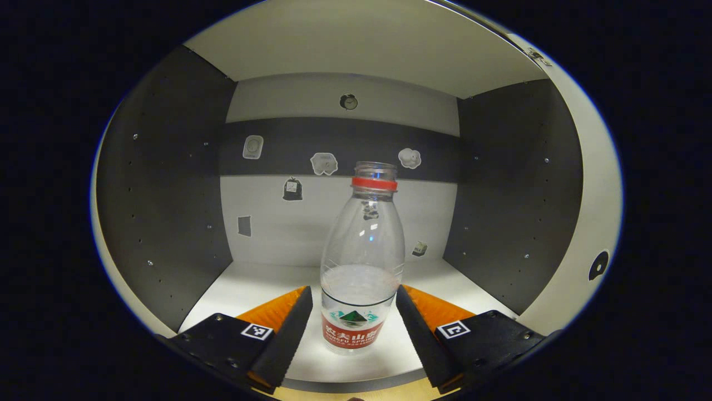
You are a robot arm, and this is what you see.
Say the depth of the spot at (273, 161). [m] 0.280 m.
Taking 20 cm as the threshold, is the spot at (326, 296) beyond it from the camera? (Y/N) N.
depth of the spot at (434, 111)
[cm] 30.0 cm.
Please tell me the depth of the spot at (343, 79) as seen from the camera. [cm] 25.3 cm.
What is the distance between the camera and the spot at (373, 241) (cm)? 10.9 cm.
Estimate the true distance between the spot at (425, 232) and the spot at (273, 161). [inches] 13.7 in.
